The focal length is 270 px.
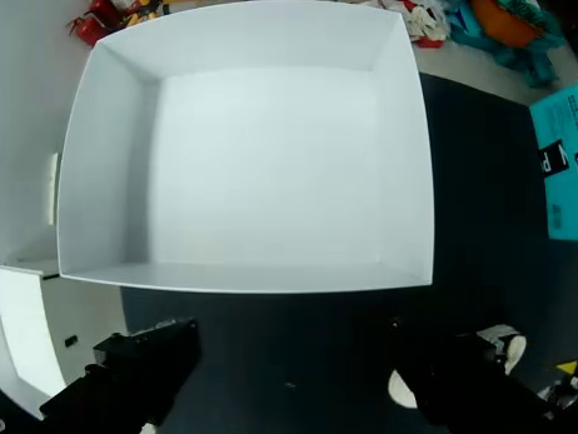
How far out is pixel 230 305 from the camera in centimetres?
34.0

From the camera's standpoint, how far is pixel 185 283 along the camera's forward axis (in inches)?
9.00

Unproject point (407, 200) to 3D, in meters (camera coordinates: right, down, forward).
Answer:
(0.122, -0.018, 0.255)

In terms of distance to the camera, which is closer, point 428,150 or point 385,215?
point 428,150

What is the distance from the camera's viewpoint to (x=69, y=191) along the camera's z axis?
8.79 inches

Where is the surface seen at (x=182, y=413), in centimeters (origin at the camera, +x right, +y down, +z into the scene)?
(-18.6, 33.3, 33.3)

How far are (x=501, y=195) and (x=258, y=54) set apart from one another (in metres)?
0.448

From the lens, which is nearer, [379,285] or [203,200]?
[379,285]

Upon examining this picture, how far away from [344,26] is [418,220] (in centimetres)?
24.6

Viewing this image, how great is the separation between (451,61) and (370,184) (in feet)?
4.388

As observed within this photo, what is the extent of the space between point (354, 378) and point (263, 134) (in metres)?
0.378

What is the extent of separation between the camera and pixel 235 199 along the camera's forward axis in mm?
346

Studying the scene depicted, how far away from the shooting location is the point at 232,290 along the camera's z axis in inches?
8.11

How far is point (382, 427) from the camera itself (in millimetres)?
328

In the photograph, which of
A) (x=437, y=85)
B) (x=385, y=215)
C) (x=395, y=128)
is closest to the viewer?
(x=395, y=128)

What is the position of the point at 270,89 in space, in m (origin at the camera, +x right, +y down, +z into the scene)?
(-0.027, -0.186, 0.354)

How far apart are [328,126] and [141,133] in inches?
11.11

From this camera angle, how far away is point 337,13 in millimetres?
234

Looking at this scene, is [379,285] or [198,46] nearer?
[379,285]

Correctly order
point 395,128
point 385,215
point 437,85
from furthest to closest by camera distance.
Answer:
point 437,85 → point 385,215 → point 395,128

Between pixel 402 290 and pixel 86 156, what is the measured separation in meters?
0.457

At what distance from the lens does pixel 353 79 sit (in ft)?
1.163

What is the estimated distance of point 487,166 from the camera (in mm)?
347
